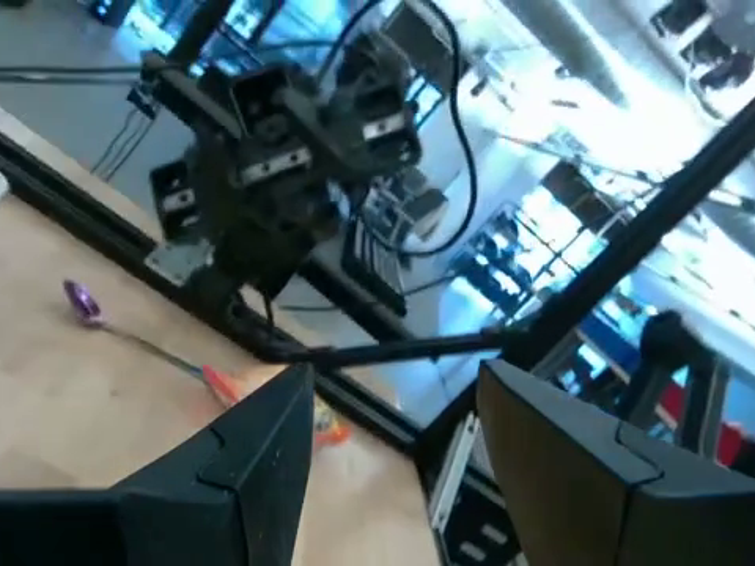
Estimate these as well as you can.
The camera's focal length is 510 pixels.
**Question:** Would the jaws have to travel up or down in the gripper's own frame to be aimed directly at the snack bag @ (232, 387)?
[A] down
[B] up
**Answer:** [A] down

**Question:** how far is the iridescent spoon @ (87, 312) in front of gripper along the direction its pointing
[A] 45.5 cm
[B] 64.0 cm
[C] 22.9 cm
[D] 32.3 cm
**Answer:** [D] 32.3 cm

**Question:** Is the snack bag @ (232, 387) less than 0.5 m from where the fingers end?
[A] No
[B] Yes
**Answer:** [B] Yes

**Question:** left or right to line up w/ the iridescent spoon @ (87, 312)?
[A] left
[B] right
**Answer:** [A] left

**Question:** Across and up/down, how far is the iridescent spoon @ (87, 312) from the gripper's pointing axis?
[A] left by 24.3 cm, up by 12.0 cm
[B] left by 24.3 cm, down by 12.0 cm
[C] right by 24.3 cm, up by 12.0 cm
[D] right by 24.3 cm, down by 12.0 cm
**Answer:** [B] left by 24.3 cm, down by 12.0 cm

